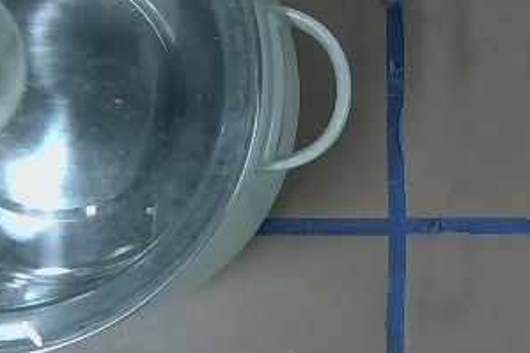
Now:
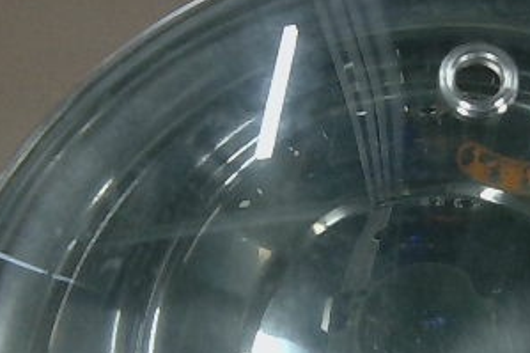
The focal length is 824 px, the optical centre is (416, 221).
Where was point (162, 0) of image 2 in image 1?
out of view
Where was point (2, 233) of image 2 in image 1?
out of view
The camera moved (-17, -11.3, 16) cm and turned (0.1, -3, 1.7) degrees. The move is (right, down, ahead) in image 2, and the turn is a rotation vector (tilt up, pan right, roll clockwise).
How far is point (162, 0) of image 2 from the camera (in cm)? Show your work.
In image 1: out of view, so can't triangulate
Estimated depth ≈ 31.2 cm
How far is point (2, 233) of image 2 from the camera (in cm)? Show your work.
In image 1: out of view, so can't triangulate
Estimated depth ≈ 18.1 cm
